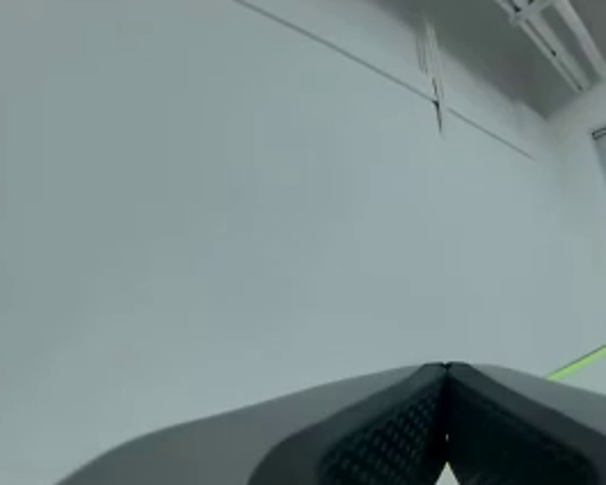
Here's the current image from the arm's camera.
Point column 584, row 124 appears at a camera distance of 166.3 centimeters.
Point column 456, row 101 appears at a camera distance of 128.3 centimeters.
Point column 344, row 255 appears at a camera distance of 86.1 centimeters.
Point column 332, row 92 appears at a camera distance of 96.6 centimeters.
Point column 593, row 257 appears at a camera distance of 161.0 centimeters.
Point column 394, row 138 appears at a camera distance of 104.6 centimeters.
